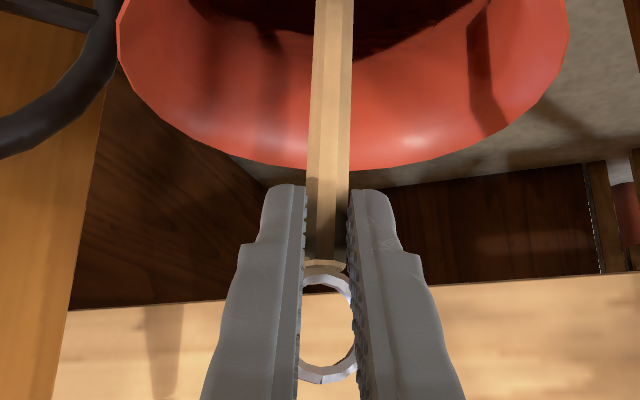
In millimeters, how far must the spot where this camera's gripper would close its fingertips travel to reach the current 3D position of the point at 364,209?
19

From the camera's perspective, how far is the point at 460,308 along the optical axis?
1.182 ft

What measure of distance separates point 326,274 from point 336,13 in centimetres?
8.7

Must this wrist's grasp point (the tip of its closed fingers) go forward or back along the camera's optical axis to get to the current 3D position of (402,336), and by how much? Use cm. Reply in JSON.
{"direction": "back", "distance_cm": 6.7}

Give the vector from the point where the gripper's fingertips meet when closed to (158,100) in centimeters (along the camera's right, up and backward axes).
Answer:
(-6.6, 4.3, -5.6)

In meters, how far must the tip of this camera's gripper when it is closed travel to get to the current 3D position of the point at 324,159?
0.016

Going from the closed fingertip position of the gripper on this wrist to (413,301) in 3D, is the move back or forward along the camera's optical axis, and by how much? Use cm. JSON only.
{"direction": "back", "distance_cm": 5.6}

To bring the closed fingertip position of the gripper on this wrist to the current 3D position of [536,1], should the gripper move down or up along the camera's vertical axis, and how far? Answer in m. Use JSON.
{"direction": "up", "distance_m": 0.065}

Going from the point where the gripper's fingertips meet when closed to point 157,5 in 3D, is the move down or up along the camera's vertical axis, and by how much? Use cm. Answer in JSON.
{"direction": "up", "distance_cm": 7.2}

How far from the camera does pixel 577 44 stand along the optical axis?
0.883m

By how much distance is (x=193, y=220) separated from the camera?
3.600 ft

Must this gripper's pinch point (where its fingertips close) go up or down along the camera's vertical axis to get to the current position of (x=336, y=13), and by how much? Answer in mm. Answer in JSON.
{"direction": "up", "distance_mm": 66}

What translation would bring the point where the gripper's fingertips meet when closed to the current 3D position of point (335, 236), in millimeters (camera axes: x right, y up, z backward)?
(3, -7, 6)

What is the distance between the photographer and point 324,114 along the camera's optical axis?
175 millimetres

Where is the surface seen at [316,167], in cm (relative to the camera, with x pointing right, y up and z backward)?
(-0.1, 1.0, -17.0)

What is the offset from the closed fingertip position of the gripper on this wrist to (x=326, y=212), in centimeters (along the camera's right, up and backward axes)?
(0.0, 0.0, 0.4)

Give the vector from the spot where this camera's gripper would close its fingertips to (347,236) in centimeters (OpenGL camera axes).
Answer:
(0.6, -0.6, 1.0)

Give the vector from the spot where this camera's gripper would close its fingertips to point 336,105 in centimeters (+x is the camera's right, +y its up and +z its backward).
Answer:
(0.3, 3.3, -0.8)
